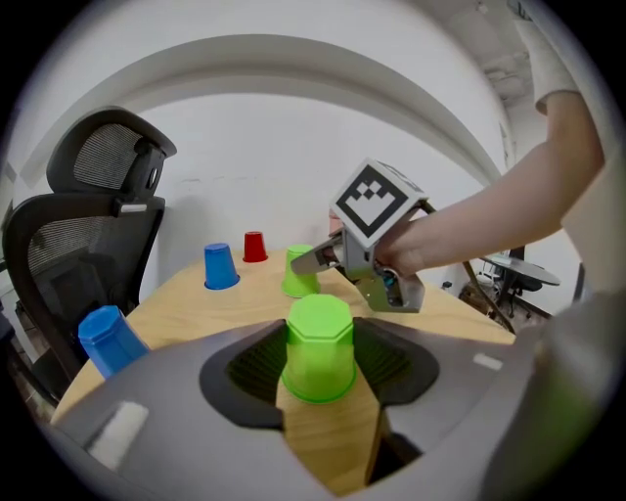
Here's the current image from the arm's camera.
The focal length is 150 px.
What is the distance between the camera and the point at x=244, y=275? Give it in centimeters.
31 cm
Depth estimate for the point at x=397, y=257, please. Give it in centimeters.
15 cm
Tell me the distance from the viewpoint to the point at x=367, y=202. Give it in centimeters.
12 cm
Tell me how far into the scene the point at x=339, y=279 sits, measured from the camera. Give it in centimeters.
31 cm
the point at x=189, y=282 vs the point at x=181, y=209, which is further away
the point at x=181, y=209
